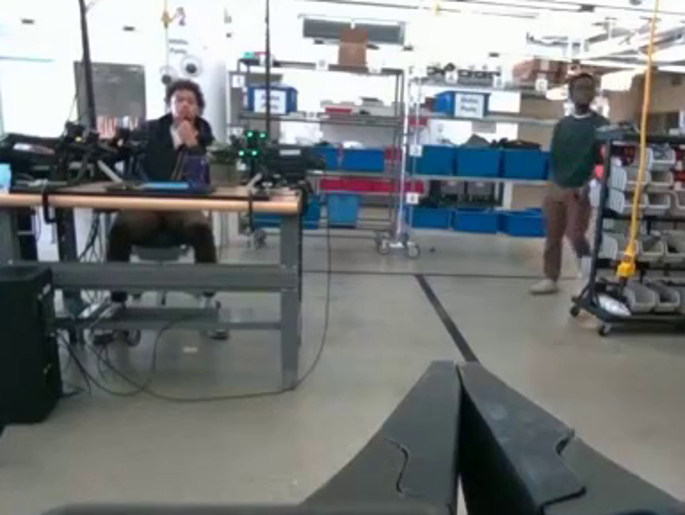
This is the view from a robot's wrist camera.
### Between the surface at (668,81) and the surface at (630,401), which is nearer the lens?
The surface at (630,401) is the nearer one.

### How far off is the surface at (205,453) from whoever took this picture? (Unit: m)
Estimated at 2.12 metres.

### Which has the lower depth value, the surface at (394,245) or the surface at (372,417)?
It's the surface at (372,417).

### Is the surface at (9,425) nearer the camera than the surface at (394,154), or is it the reverse?
The surface at (9,425).

